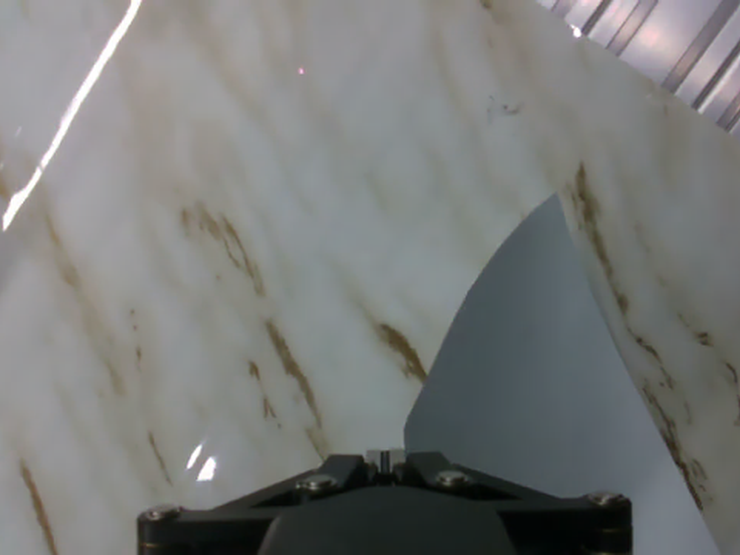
**Question:** does the spot at pixel <410, 219> sit further than 20 cm away from the lens
Reply YES or NO.
**Answer:** YES

**Question:** Could you check if the spot at pixel <731, 114> is closer to the camera than 70 cm? Reply YES or NO.
**Answer:** YES

**Question:** Less than 20 cm between the lens and the spot at pixel <151, 219>? Reply YES or NO.
**Answer:** NO

**Question:** Range to the spot at pixel <22, 242>? Use cm.
**Answer:** Around 46.5 cm

